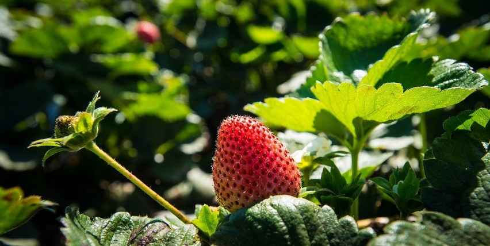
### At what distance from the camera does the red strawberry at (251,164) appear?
Approximately 26.0 centimeters.

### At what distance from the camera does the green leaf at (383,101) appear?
Approximately 25.9 centimeters.

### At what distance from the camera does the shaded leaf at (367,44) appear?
Approximately 32.6 centimeters.

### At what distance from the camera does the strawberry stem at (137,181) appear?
Approximately 26.1 centimeters.

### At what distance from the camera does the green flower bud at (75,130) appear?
Approximately 25.3 centimeters.

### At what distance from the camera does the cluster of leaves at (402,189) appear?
Approximately 25.5 centimeters.

